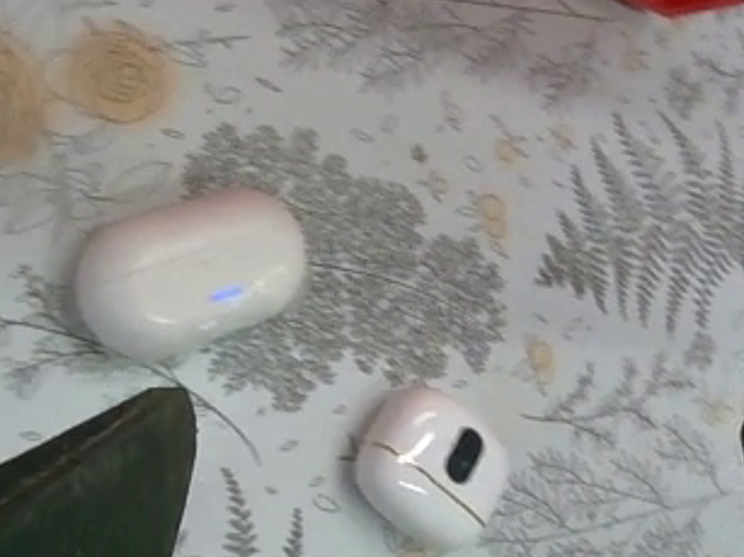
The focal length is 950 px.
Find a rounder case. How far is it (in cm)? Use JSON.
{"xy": [427, 463], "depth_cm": 30.3}
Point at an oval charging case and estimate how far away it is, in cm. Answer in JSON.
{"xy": [187, 274], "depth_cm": 25.6}
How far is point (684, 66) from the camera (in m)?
0.438
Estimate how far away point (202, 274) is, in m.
0.259
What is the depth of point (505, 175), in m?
0.363
